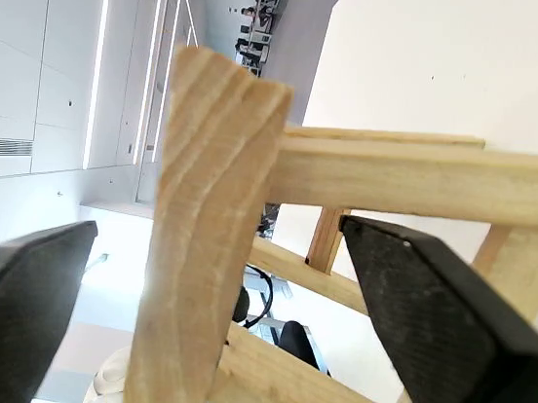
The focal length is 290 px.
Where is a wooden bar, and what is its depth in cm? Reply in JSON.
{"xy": [228, 115], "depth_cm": 6.9}
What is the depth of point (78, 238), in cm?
8.9
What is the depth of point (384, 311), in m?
0.079
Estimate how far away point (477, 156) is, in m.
0.080
